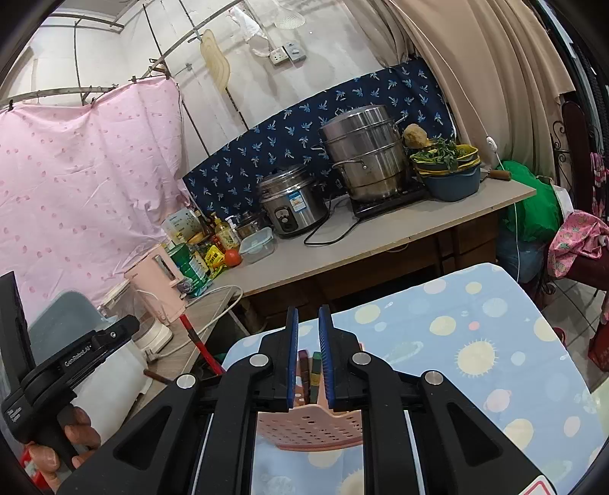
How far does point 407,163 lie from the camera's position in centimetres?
74.9

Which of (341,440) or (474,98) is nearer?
(341,440)

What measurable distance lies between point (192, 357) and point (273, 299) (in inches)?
16.84

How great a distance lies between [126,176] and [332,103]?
1.027 meters

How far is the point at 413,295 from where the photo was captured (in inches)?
17.39

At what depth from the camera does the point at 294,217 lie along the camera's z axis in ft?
2.997

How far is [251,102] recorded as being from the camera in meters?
1.052

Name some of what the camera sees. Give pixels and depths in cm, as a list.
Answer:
- red chopsticks [198, 345]: 25.6 cm

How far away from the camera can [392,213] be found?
767mm

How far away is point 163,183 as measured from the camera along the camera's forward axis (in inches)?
39.90

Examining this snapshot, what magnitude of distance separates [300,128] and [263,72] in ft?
1.387

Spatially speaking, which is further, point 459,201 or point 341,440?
point 459,201

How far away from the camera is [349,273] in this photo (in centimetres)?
76.8

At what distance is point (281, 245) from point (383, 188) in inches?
17.91

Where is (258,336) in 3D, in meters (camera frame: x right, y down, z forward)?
(-0.122, 0.204, 0.571)

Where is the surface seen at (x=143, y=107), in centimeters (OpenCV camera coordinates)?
(-85.1, -77.4, 82.8)

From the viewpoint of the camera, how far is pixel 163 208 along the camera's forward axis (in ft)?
3.451

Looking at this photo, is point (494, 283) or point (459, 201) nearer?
point (494, 283)
